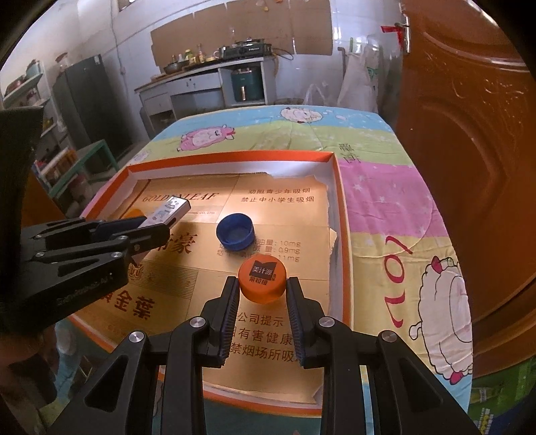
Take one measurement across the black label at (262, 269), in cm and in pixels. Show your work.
True size ≈ 1.4 cm
Opposite edges: (251, 267), (274, 271)
Size in pixels = √((274 - 251)² + (271 - 267)²) = 23 px
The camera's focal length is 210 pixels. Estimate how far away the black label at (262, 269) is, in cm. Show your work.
Distance from the camera = focal length · true size / size in pixels = 210 · 1.4 / 23 = 12.8 cm
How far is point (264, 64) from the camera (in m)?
1.097
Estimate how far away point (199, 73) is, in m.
1.189
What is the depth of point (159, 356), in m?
0.062
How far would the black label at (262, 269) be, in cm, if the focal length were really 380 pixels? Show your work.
Distance from the camera = focal length · true size / size in pixels = 380 · 1.4 / 23 = 23.1 cm
